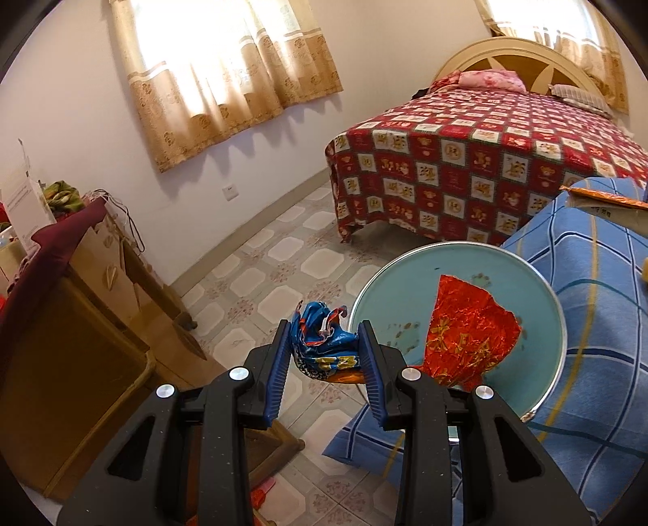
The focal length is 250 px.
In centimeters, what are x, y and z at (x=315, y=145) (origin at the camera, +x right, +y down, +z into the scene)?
(-6.9, -95.4, 180.5)

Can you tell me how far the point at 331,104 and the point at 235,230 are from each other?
1.29 meters

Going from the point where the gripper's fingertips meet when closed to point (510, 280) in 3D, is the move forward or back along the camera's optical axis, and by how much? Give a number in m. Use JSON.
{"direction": "forward", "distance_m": 0.101}

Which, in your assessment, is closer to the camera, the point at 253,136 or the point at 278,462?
the point at 278,462

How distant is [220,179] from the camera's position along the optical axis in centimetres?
137.8

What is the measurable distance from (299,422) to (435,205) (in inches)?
34.18

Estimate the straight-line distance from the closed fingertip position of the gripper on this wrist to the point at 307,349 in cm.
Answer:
2.6

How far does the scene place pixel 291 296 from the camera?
1145 mm

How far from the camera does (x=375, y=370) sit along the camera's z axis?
0.08m

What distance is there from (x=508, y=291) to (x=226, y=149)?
1.55 meters

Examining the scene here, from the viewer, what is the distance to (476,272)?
0.892 ft

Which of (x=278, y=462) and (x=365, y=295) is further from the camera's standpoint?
(x=278, y=462)

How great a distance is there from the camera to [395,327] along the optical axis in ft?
1.07

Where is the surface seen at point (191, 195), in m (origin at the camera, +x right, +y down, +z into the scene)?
(-0.776, -0.416, 1.274)

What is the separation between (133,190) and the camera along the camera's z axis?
1.00 metres

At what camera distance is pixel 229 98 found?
1143mm

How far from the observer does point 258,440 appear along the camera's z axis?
470mm

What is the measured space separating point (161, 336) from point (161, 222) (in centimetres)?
108.8

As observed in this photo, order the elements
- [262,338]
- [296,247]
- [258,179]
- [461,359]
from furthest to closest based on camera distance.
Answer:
[258,179], [296,247], [262,338], [461,359]

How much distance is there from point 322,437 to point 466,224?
2.754ft

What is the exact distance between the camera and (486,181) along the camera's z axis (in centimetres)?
59.7

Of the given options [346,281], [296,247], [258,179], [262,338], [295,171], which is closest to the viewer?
[262,338]

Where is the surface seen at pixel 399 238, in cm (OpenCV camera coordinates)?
(37.4, -13.6, 119.9)

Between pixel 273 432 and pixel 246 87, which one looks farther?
pixel 246 87

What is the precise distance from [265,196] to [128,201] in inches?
36.36

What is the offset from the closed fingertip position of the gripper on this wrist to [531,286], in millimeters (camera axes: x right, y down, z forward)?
(222, -13, 68)

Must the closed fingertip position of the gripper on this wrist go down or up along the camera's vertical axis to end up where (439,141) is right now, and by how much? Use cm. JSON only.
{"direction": "up", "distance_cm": 40.9}
